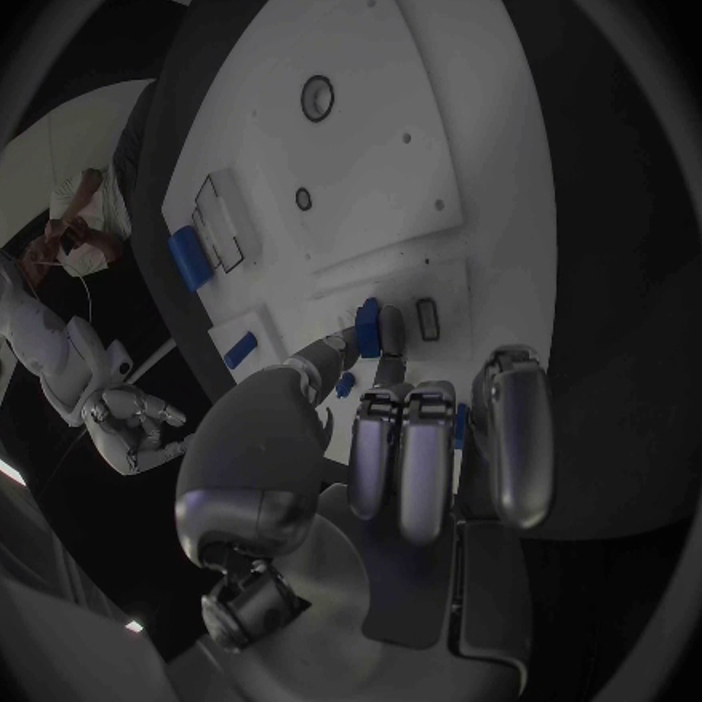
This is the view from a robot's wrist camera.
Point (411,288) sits 12.4 cm from the camera.
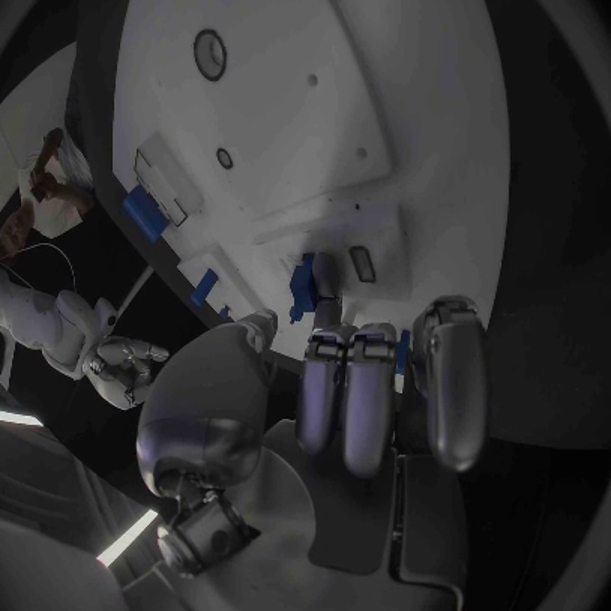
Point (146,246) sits 43.4 cm from the camera.
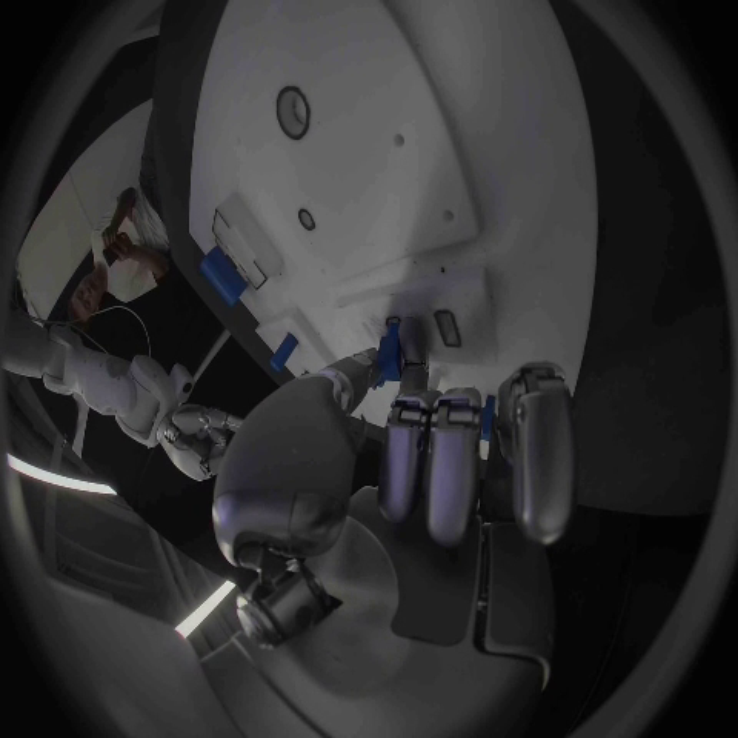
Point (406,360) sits 13.0 cm from the camera.
